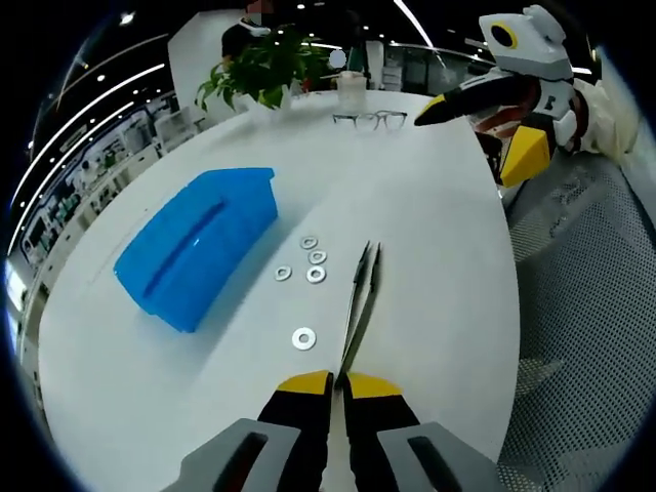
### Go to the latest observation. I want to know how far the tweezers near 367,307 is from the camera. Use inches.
5.9in.

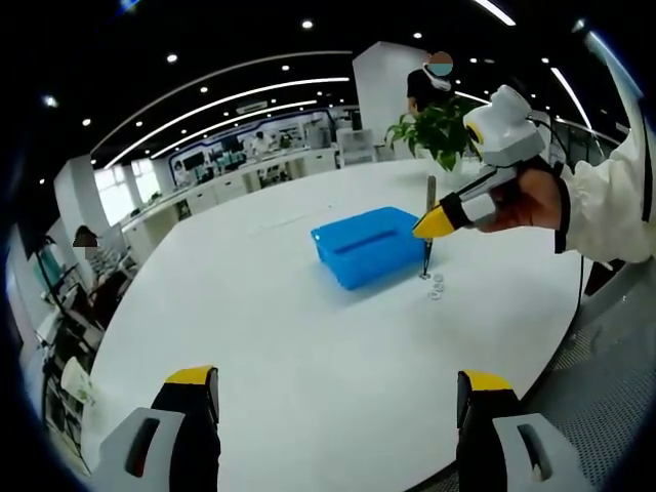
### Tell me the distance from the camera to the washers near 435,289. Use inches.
10.7in.

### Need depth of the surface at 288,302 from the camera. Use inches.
11.6in.

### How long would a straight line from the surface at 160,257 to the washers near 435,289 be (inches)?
31.0in.

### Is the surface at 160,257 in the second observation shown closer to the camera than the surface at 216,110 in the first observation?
Yep.

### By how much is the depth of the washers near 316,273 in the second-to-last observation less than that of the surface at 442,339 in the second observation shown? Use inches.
1.4in.

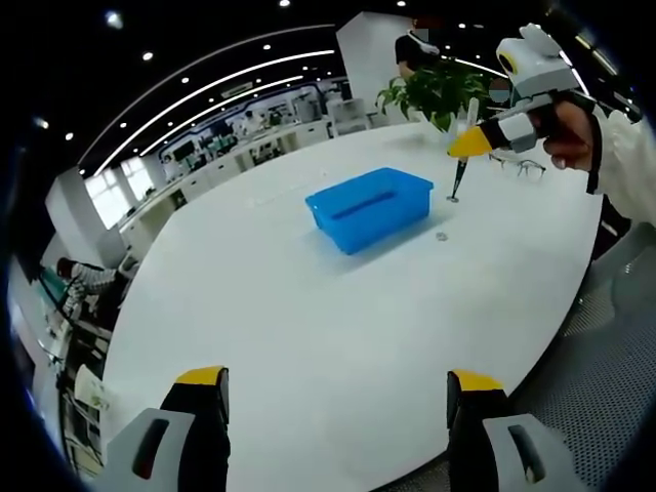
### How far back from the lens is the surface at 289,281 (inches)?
10.9in.

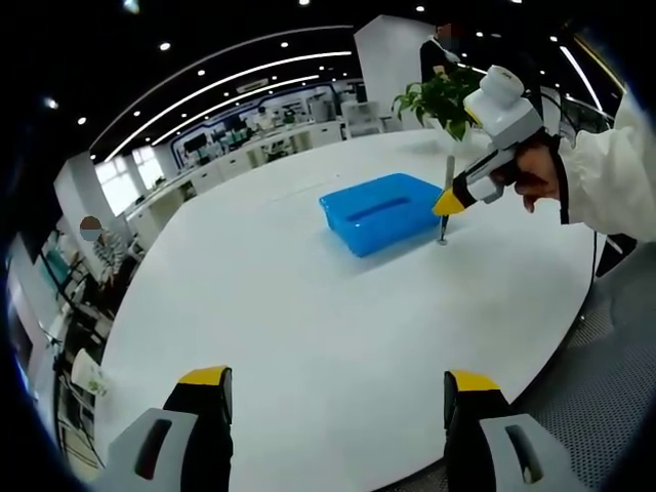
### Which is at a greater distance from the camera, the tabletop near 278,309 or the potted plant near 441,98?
The potted plant.

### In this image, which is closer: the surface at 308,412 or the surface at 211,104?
The surface at 308,412.

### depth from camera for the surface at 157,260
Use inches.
17.5in.

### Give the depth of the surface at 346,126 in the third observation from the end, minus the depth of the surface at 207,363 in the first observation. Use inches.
180.2in.

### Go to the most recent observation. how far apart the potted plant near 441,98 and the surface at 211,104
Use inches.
231.7in.

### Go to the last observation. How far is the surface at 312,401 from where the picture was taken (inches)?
6.3in.

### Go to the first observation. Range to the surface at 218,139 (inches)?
20.8in.

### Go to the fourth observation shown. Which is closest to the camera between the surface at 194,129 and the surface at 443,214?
The surface at 443,214.

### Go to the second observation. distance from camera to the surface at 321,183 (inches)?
33.0in.

